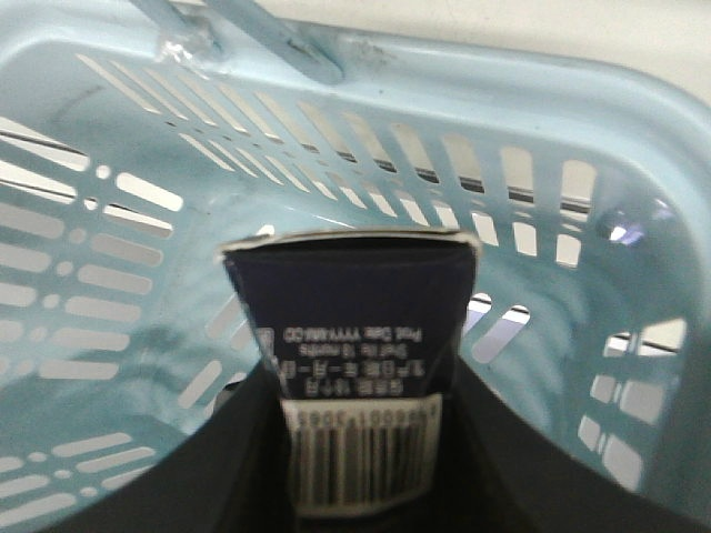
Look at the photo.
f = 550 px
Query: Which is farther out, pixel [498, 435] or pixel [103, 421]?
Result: Pixel [103, 421].
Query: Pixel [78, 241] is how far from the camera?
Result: 28.9 cm.
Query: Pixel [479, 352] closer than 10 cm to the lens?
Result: No.
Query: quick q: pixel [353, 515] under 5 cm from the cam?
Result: No.
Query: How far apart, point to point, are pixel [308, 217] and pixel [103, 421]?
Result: 15.3 cm.
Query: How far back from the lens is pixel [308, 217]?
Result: 30.7 cm.
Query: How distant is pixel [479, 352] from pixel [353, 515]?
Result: 19.0 cm.
